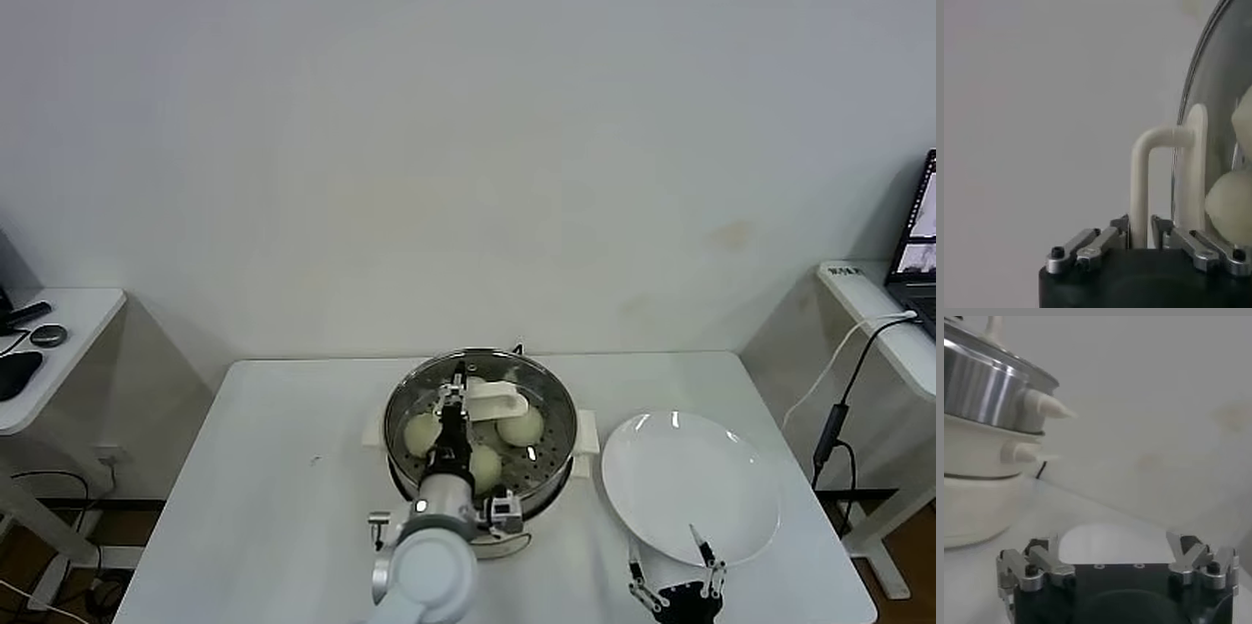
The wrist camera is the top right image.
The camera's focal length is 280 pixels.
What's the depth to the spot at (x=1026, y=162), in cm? ~54.4 centimetres
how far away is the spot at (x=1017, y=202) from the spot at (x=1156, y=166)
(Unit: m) ~0.276 metres
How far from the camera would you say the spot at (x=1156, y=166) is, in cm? ~54.1 centimetres
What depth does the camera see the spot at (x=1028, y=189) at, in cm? ~54.4 centimetres
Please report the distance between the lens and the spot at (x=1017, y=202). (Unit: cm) ~54.5 centimetres
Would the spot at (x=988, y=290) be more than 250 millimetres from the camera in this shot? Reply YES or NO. YES
